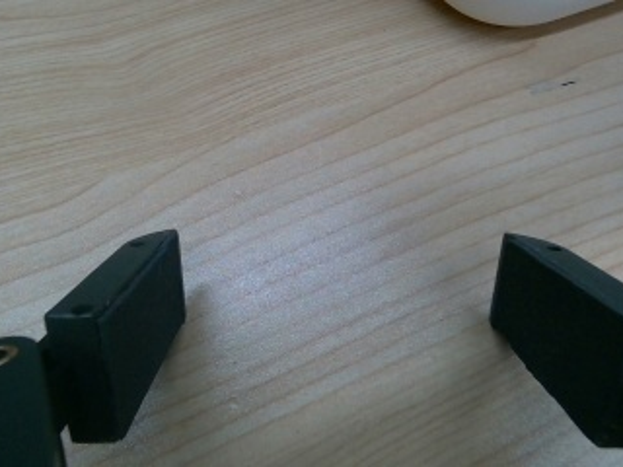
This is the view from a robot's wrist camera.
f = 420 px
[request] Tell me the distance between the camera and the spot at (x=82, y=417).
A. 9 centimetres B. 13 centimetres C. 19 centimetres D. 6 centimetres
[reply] D. 6 centimetres
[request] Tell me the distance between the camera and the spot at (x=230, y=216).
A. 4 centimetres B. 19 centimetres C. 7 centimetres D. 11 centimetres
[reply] D. 11 centimetres
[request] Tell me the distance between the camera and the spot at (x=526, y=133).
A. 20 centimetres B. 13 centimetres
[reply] B. 13 centimetres
